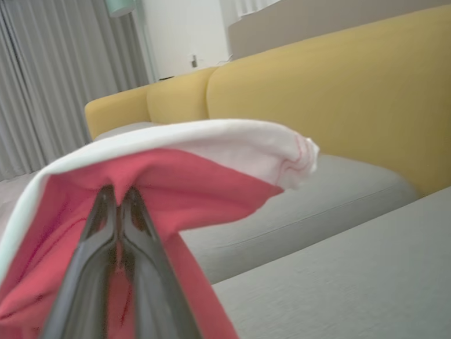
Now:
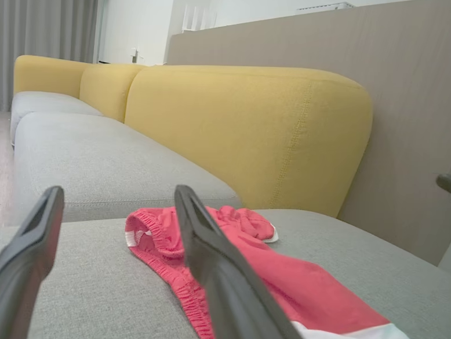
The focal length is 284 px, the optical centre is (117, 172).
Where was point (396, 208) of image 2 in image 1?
out of view
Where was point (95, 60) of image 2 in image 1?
[152, 79]
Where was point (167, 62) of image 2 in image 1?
[233, 54]
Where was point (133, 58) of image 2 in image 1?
[193, 64]
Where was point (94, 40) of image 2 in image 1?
[144, 62]
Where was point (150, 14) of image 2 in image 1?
[196, 15]
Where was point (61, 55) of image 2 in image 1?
[119, 87]
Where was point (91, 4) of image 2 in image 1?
[130, 30]
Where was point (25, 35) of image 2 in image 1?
[82, 82]
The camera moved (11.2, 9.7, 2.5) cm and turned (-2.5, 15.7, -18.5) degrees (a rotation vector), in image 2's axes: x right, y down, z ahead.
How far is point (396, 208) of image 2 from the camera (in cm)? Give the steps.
Same point in image 1: out of view, so can't triangulate
Estimated depth ≈ 72.1 cm
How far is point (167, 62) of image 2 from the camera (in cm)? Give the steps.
Same point in image 1: (233, 54)
Lens distortion: small
Without the rotation = (233, 54) rotated by (2.5, -15.7, 18.5) degrees = (182, 78)
Shift in y = 78 − 62 = 16 px
Pixels from centre = 78 − 172 = -94 px
Depth = (focal length × move down − pixels from centre × move ahead) / shift = (284 × 9.7 − (-94) × 2.5) / 16 = (2754.8 − (-235)) / 16 = 2989.8 / 16 = 186.9 cm
